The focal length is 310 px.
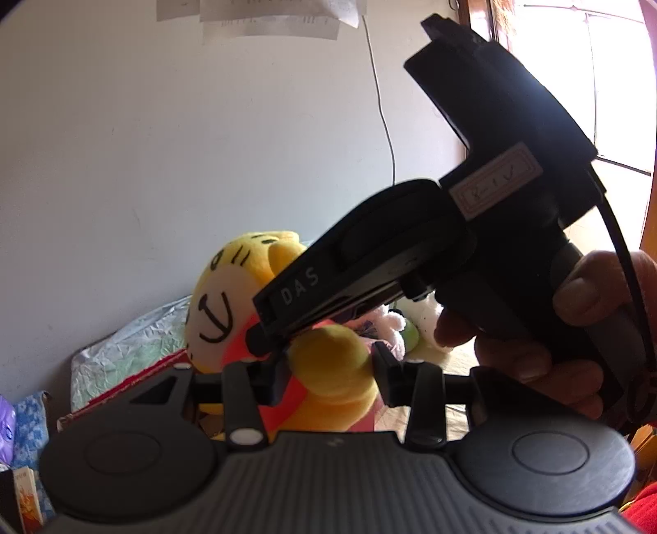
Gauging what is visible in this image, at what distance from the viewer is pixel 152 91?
1.493ft

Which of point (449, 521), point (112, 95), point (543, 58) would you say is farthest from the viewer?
point (543, 58)

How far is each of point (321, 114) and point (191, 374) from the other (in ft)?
2.67

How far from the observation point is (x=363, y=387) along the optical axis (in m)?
0.13

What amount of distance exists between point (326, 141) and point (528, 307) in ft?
2.64

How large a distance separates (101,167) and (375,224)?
2.070ft

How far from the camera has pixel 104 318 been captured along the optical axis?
0.53 meters

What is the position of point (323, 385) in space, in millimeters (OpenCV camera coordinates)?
(-6, 47, 123)

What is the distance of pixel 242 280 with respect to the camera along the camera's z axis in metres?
0.19

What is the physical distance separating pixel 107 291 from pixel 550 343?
0.72 m

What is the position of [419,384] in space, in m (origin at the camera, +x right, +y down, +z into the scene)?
(0.025, 0.035, 0.089)

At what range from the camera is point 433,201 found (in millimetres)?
86

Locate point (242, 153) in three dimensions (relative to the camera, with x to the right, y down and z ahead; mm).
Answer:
(-226, -281, 651)

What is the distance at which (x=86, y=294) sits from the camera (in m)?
0.49

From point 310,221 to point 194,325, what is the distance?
674 mm

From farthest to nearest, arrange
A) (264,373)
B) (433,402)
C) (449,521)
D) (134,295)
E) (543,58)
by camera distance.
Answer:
(543,58), (134,295), (264,373), (433,402), (449,521)

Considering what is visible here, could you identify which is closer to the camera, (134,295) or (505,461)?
(505,461)

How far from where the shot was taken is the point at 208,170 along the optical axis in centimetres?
61.1

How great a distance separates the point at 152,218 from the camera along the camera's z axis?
557 millimetres

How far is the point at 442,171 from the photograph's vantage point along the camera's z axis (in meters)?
1.24

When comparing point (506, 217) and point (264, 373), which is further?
point (264, 373)

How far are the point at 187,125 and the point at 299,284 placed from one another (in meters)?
0.62

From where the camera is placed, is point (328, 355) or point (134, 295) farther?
point (134, 295)
